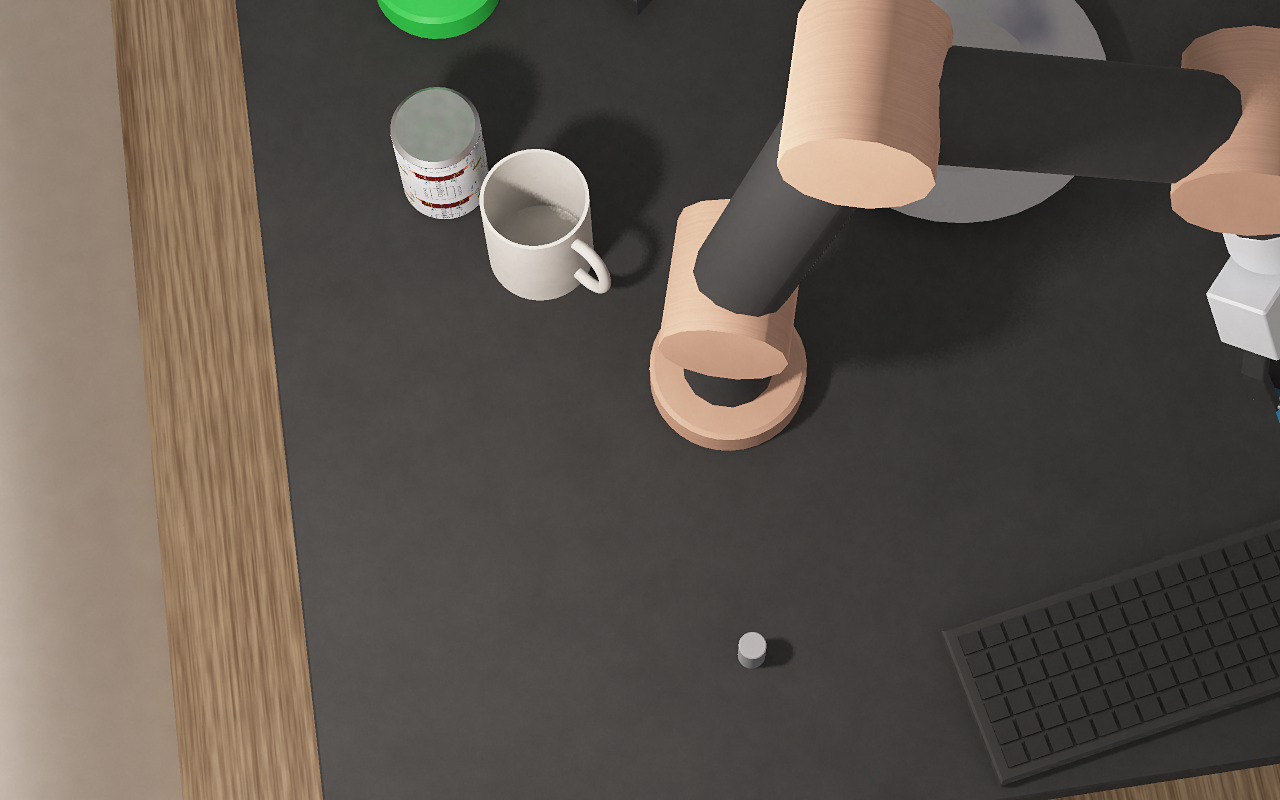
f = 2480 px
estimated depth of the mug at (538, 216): 2.12 m
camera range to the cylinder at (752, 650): 1.96 m
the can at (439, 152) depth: 2.02 m
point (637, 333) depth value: 2.08 m
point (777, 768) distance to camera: 1.96 m
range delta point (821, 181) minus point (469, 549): -0.47 m
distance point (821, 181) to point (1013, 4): 0.68 m
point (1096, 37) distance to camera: 2.14 m
